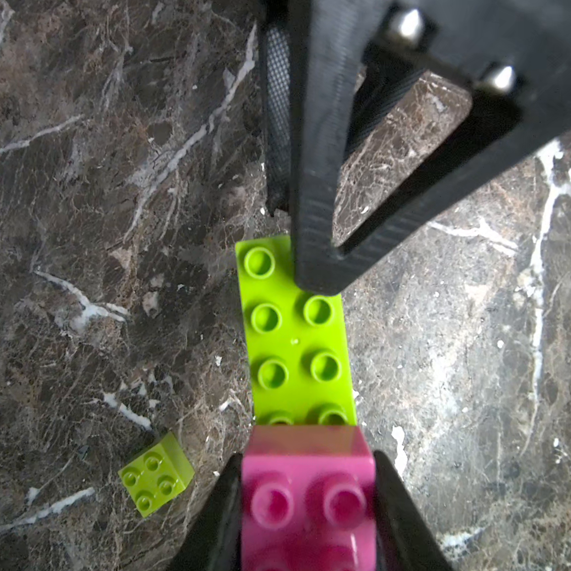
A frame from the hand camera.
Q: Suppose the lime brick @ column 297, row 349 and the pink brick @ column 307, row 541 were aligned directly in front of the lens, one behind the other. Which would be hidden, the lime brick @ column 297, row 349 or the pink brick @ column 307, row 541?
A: the lime brick
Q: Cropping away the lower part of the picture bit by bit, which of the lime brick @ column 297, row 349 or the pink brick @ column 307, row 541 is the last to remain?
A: the lime brick
